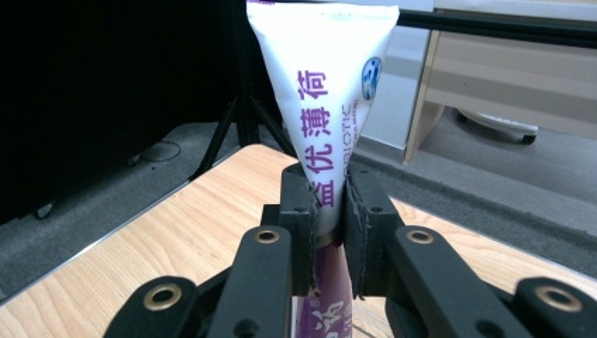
Please tell me the depth of the surface at (596, 231) as seen from the camera.

The camera is separated from the surface at (596, 231) by 43.1 inches.

Please tell me the depth of the tube near (324, 99) as seen from the camera.

The camera is separated from the tube near (324, 99) by 3.1 inches.

Please tell me the depth of the surface at (385, 217) as seen from the camera.

The camera is separated from the surface at (385, 217) by 2.9 inches.

